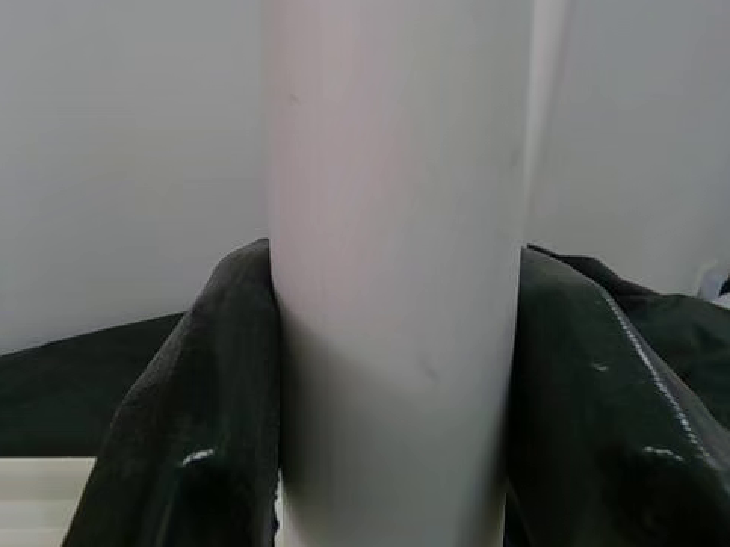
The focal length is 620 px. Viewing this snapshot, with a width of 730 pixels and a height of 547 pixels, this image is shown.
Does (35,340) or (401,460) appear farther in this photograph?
(35,340)

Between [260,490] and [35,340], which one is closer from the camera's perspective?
[260,490]

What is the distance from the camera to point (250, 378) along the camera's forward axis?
0.208ft

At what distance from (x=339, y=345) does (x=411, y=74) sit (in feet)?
0.099

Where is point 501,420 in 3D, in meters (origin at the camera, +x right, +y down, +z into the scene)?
(0.016, 0.017, 0.075)

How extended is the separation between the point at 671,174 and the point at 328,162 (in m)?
0.852

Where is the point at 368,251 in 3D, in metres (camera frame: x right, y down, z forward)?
(0.000, -0.002, 0.066)

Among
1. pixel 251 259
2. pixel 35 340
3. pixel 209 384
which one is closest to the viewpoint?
pixel 209 384

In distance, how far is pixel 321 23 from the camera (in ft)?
0.207

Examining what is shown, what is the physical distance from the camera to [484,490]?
0.253 ft

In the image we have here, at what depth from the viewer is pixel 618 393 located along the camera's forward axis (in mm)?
60

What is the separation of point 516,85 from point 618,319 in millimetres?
28

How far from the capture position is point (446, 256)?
0.066 meters

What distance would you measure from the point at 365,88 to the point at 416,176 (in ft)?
0.034

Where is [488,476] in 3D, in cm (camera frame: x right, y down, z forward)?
(1.5, 2.5, 7.7)

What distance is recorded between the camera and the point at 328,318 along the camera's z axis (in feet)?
0.228

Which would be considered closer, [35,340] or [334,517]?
[334,517]

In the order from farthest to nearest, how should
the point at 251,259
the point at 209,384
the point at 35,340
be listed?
1. the point at 35,340
2. the point at 251,259
3. the point at 209,384

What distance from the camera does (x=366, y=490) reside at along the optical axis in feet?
0.245

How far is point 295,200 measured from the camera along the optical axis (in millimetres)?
70

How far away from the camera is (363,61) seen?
6.2cm

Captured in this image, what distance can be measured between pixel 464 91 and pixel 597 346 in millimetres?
30

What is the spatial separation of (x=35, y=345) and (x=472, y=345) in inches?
21.02
